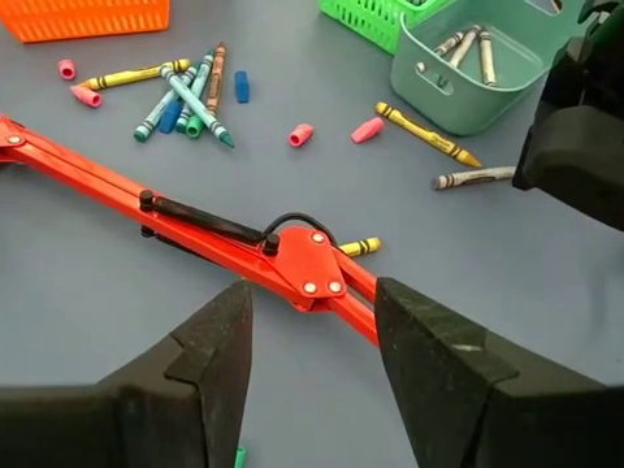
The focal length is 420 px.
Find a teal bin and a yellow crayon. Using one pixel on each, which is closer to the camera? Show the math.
Teal bin: at (462, 104), depth ≈ 29.9 cm
Yellow crayon: at (386, 111), depth ≈ 33.1 cm
Comparison: 29.9 < 33.1
Closer: teal bin
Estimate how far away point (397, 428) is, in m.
0.23
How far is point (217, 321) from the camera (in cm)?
8.1
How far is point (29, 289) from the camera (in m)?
0.26
